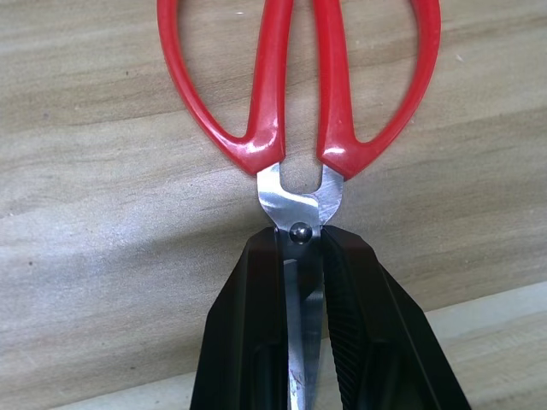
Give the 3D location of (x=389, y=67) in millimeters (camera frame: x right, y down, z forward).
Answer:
(37, -45, 107)

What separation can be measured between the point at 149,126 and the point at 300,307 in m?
0.069

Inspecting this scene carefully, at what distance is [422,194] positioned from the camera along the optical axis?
0.356 ft

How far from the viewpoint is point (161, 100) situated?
10.2cm

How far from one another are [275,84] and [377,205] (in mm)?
49

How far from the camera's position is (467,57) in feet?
0.361

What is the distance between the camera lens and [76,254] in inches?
3.90

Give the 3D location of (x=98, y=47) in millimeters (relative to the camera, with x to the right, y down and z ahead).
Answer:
(-53, -48, 100)

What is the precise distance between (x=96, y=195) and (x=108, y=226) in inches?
0.40

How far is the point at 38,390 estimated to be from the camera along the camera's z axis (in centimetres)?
9.7

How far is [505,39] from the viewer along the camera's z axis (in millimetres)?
111

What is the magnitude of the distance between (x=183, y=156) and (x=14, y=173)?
0.163 ft

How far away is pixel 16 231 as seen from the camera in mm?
98

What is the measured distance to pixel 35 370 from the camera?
0.318ft

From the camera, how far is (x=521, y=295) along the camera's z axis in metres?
0.112

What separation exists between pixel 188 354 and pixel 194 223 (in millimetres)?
40

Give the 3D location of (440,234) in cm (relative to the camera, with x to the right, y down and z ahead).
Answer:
(5.4, 0.9, 10.9)

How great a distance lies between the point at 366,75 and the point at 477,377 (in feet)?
0.348
